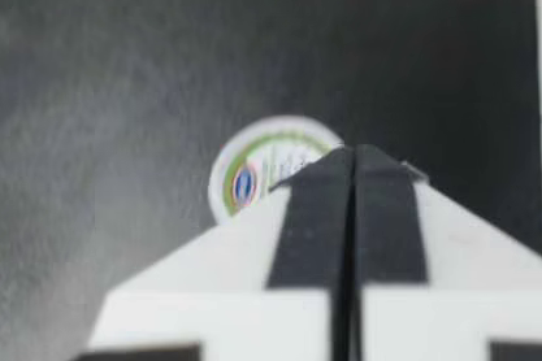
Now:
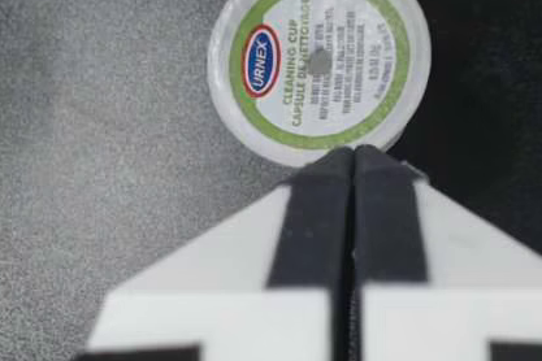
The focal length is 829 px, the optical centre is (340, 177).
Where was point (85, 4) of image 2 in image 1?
[121, 159]
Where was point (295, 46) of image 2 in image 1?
[267, 177]
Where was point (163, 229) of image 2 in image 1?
hidden
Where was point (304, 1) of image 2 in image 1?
[273, 150]
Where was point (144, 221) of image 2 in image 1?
hidden
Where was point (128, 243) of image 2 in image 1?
hidden
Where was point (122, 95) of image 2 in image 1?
[143, 220]
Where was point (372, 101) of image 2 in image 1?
hidden
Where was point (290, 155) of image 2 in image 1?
hidden
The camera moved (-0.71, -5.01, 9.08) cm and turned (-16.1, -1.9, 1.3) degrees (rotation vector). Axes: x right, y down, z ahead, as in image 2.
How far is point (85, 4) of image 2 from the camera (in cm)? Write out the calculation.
Same point in image 1: (121, 159)
Lens distortion: small
Corrected for the turn = (121, 159) rotated by (16.1, 1.9, -1.3) degrees = (138, -76)
Shift in y = -76 − 4 = -80 px
Pixels from centre = -76 − 177 = -253 px
Depth = (focal length × move down − pixels from centre × move ahead) ÷ shift = (829 × (-5.01) − (-253) × 9.08) ÷ (-80) = (-4153.29 − (-2297.24)) ÷ (-80) = -1856.05 ÷ (-80) = 23.2 cm
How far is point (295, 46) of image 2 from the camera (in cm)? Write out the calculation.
Same point in image 1: (267, 177)
Lens distortion: small
Corrected for the turn = (267, 177) rotated by (16.1, 1.9, -1.3) degrees = (290, -61)
Shift in y = -61 − 46 = -107 px
Pixels from centre = -61 − 177 = -238 px
Depth = (focal length × move down − pixels from centre × move ahead) ÷ shift = (829 × (-5.01) − (-238) × 9.08) ÷ (-107) = (-4153.29 − (-2161.04)) ÷ (-107) = -1992.25 ÷ (-107) = 18.6 cm
